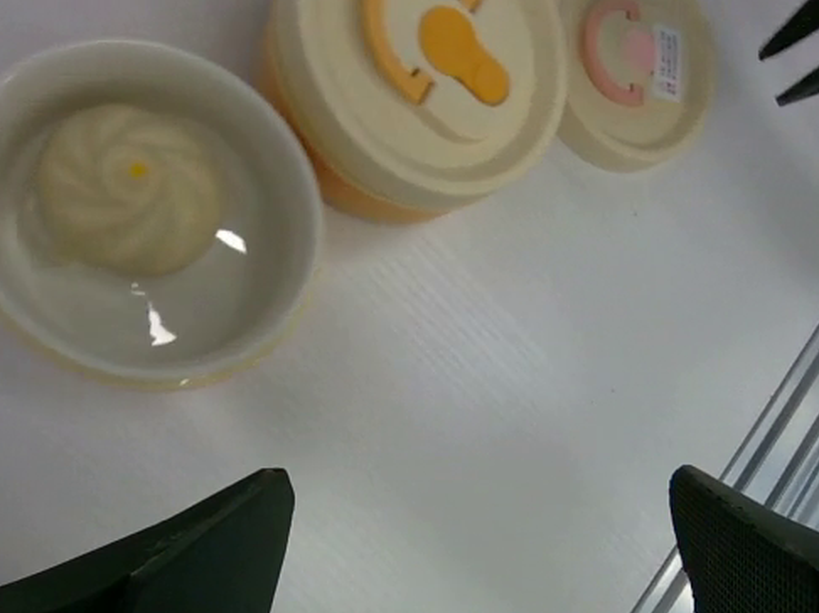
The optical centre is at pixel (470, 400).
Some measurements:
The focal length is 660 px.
Query: Estimate the position of the white sticker with respect to the gripper's fingertips: three numbers x, y, z in millimeters, camera axes x right, y down, z forward.
Result: (109, -200, 210)
Query: Along the camera's axes (x right, y down, z forward), how many millimeters is the cream lid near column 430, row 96 from the gripper's fingertips in x, in y, and in z? Make each value positive if it lies on that axis's positive side of the fingertips.
Result: (-16, -132, 95)
